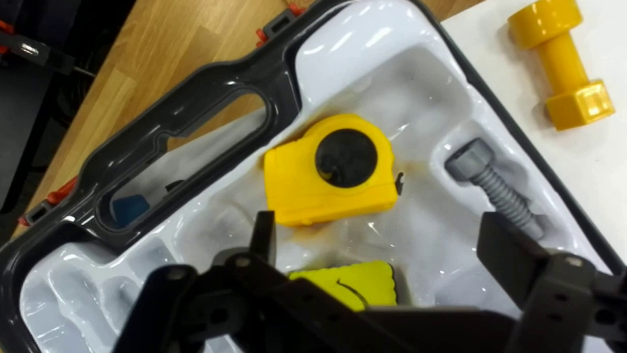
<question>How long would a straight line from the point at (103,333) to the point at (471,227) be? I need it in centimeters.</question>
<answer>Approx. 19.3 cm.</answer>
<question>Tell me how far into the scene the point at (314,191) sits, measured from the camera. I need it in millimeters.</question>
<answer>Approx. 176 mm.</answer>
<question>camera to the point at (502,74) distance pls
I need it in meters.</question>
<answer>Approx. 0.210 m.</answer>
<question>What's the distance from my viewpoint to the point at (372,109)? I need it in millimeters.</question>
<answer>Approx. 182 mm.</answer>
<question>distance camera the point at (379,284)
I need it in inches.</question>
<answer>Approx. 6.5 in.</answer>
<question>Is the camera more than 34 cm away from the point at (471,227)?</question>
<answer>No.</answer>
